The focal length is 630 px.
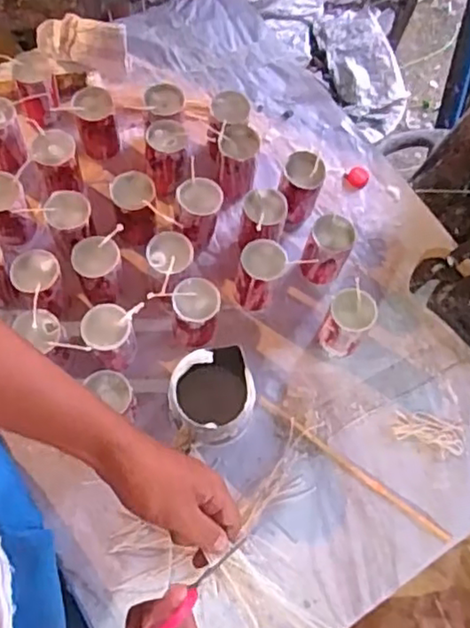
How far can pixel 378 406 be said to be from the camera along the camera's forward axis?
29.21 inches

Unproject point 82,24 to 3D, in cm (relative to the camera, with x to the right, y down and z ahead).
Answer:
(-20.3, -38.5, 82.7)

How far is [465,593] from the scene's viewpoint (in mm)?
833

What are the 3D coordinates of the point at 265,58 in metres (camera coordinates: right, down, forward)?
(0.045, -0.373, 0.915)

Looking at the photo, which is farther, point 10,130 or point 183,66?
point 183,66

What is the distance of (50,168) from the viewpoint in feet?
2.37

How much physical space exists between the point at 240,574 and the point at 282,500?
0.16m

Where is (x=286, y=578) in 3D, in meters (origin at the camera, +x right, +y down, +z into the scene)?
(0.053, 0.273, 0.666)

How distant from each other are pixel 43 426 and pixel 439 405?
0.48 metres

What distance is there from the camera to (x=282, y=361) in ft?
2.46

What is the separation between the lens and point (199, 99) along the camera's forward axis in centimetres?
86.3

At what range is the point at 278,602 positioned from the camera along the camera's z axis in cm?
53.9

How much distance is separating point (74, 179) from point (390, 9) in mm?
1003

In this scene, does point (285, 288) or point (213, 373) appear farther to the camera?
point (285, 288)

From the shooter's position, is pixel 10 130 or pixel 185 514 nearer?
pixel 185 514

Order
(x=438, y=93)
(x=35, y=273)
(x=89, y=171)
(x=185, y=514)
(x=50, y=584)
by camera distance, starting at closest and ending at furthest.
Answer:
(x=185, y=514), (x=50, y=584), (x=35, y=273), (x=89, y=171), (x=438, y=93)

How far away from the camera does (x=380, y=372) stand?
0.76 metres

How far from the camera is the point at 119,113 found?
2.739 ft

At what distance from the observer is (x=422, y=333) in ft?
2.55

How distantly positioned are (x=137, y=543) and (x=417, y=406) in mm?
349

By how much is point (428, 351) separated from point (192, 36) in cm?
55.9

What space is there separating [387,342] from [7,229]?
471 millimetres

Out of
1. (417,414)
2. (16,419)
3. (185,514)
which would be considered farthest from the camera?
(417,414)
